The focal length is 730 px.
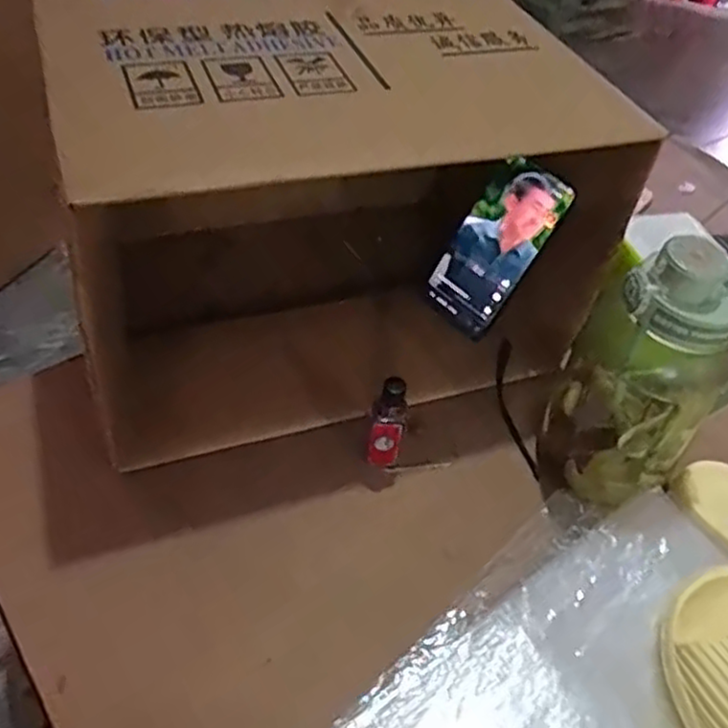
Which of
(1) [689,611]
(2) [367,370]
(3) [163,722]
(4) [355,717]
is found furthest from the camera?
(2) [367,370]

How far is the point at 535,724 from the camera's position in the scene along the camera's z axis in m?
0.43

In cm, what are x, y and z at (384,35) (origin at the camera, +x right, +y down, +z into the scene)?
(1.6, -24.9, 55.2)

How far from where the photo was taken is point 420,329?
67.3cm

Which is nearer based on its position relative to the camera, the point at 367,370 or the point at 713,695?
the point at 713,695

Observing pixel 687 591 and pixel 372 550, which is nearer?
pixel 687 591

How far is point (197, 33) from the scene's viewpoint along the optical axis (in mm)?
523

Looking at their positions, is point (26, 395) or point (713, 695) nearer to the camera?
point (713, 695)

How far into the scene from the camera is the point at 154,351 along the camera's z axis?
0.64 metres

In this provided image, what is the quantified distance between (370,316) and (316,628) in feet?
0.92

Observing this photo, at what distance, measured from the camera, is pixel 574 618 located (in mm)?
480

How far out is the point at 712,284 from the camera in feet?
1.50

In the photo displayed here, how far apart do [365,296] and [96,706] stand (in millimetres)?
405

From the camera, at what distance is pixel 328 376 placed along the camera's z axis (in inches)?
26.96

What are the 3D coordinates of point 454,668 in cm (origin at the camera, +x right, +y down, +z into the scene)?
(5.6, 18.8, 44.9)

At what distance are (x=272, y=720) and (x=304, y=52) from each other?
1.736 feet

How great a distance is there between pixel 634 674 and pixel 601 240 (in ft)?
1.05

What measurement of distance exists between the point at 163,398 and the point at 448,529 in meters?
0.28

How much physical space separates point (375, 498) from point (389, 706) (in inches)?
6.95

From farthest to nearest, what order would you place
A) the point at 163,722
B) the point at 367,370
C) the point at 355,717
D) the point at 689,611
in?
1. the point at 367,370
2. the point at 163,722
3. the point at 689,611
4. the point at 355,717

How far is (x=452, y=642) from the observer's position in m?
0.46

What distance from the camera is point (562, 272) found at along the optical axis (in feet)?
2.00

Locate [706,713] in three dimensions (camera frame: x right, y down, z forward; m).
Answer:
(0.205, 0.209, 0.434)
